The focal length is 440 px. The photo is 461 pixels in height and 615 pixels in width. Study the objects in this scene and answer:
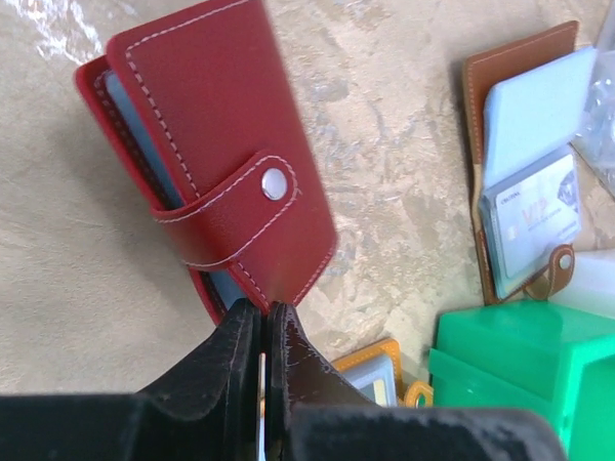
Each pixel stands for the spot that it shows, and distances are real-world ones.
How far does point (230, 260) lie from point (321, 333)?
101 mm

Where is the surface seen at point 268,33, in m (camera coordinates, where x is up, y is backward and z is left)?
(0.060, -0.133, 0.012)

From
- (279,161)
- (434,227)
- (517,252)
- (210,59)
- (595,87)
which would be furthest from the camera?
(595,87)

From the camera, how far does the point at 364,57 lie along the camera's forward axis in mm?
211

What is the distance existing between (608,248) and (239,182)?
1.201ft

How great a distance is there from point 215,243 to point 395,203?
0.428ft

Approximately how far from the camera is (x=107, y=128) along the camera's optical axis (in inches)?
4.41

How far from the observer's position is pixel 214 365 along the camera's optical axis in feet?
0.286

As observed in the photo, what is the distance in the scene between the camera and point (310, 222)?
0.163 m

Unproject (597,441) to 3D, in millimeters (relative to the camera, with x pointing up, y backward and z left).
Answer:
(-134, -281, -183)

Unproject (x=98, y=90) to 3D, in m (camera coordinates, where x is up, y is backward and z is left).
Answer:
(0.036, -0.110, 0.053)

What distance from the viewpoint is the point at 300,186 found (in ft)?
0.510

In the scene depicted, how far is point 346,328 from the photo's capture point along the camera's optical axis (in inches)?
8.83

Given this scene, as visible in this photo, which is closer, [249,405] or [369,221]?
[249,405]

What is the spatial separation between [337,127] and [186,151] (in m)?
0.104

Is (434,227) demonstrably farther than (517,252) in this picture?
No

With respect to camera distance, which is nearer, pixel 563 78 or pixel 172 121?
pixel 172 121

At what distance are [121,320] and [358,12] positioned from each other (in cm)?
16.9

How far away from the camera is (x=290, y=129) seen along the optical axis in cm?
14.7

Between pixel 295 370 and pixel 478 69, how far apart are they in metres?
0.206

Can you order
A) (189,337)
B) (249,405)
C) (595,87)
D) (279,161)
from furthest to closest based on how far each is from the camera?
(595,87)
(189,337)
(279,161)
(249,405)

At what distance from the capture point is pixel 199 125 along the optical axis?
0.391 ft

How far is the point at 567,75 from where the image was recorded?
0.854ft
